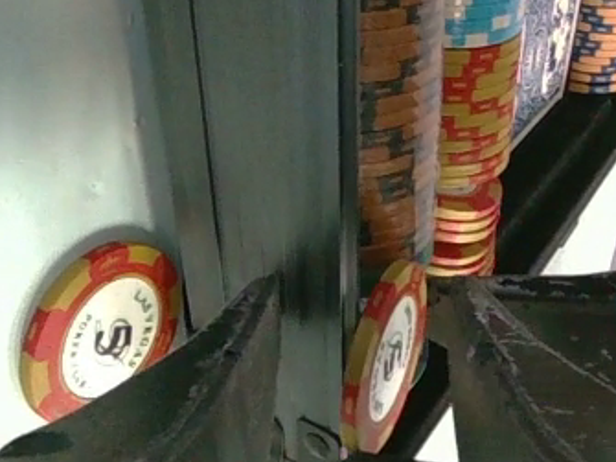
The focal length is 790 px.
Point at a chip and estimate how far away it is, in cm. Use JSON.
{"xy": [392, 324], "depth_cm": 15.4}
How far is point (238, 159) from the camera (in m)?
0.138
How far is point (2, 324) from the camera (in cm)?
14.0
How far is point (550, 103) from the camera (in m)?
0.309
